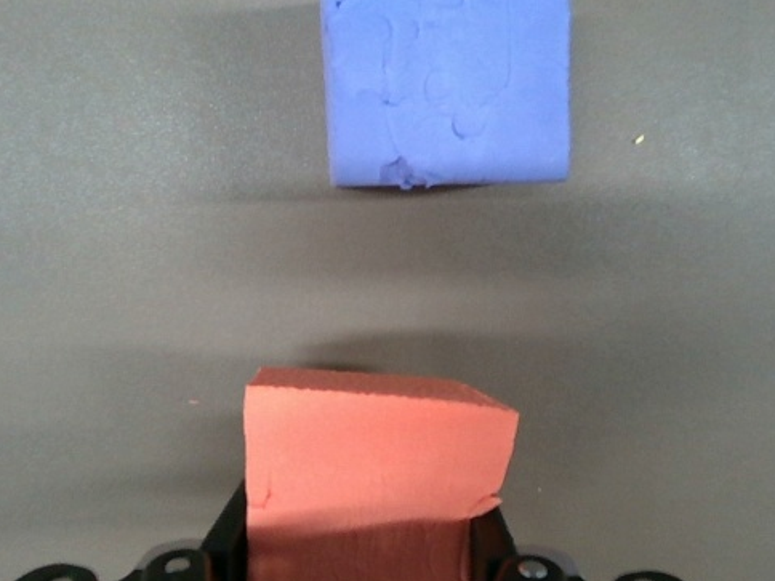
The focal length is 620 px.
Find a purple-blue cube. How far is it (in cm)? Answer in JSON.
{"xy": [444, 58], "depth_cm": 15.3}
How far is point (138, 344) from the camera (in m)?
0.21
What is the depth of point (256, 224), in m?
0.21
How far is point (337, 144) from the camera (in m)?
0.15
